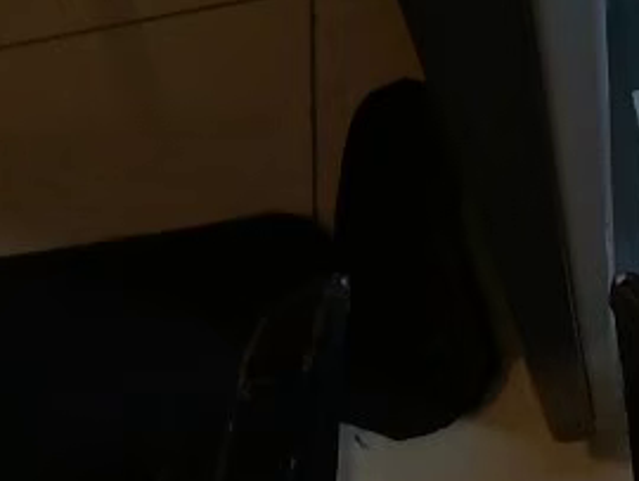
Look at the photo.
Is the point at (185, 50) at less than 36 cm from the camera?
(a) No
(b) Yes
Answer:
a
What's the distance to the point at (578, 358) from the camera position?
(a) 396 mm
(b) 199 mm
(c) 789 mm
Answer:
a
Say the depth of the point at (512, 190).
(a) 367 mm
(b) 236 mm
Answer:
b
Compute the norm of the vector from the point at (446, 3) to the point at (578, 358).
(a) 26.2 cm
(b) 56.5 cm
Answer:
a
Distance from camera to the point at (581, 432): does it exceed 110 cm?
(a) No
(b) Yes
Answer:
a
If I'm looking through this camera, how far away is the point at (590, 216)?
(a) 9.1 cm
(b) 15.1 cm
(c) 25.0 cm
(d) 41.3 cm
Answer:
c
